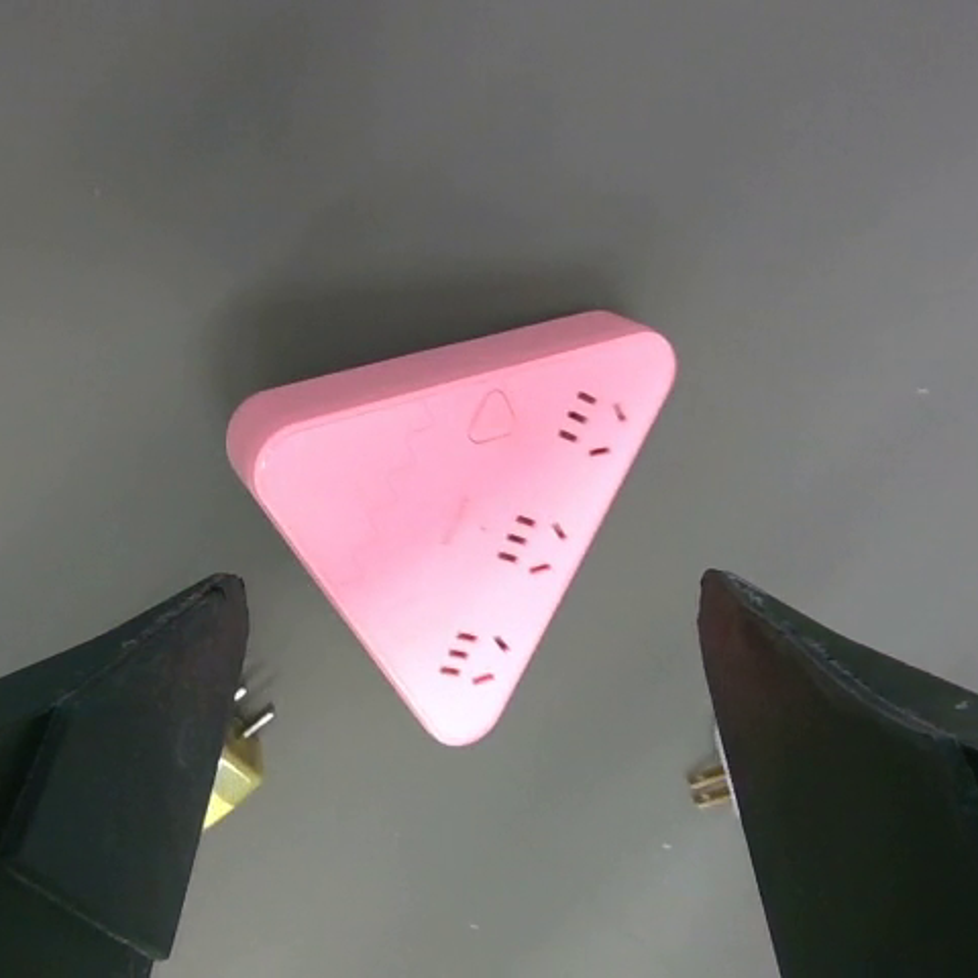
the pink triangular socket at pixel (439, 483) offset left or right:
0.01 metres left
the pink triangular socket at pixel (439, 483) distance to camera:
0.22 metres
